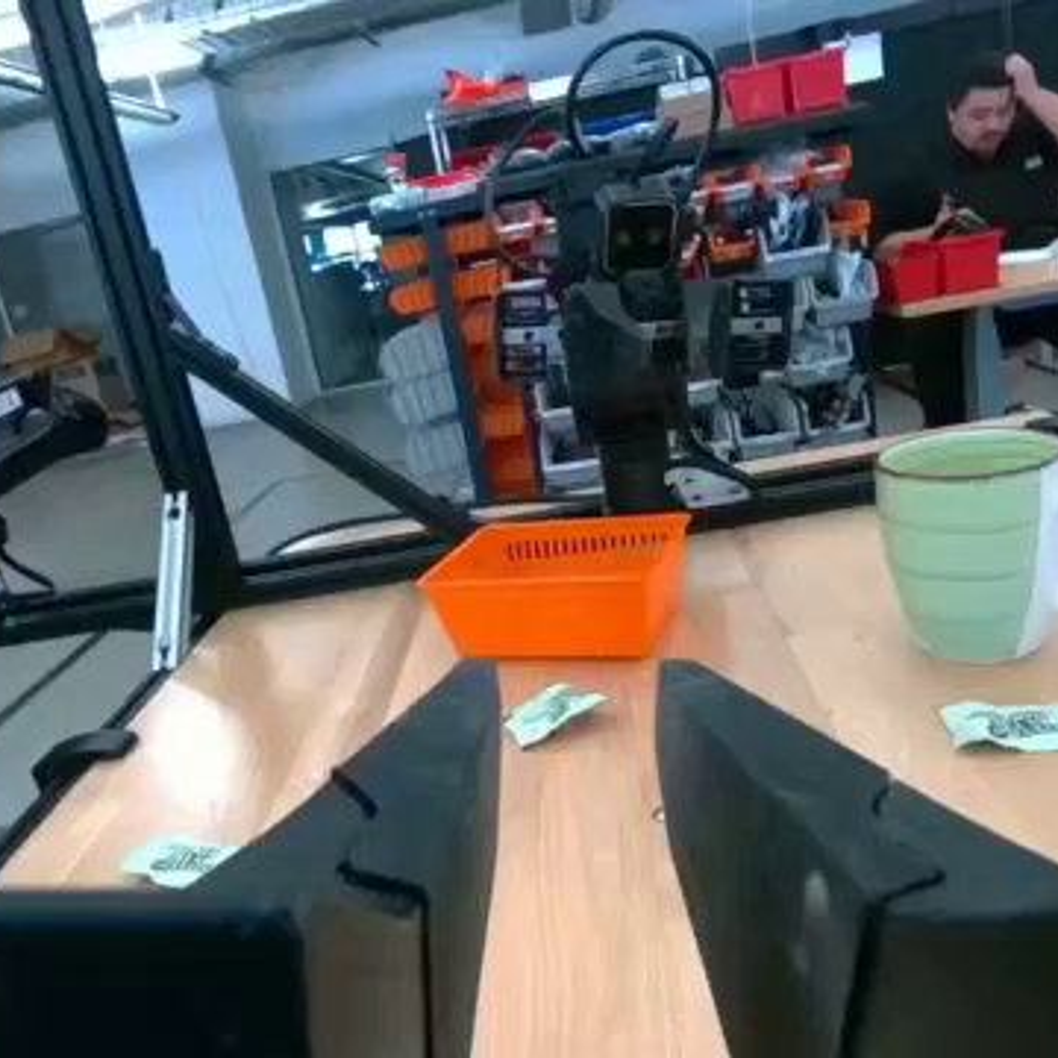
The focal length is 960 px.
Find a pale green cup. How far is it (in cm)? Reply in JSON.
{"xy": [983, 498], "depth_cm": 43.3}
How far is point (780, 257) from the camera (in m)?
2.133
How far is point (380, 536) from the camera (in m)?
0.868
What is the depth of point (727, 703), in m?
0.091
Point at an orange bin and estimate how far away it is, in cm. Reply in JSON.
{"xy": [551, 589], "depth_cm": 55.9}
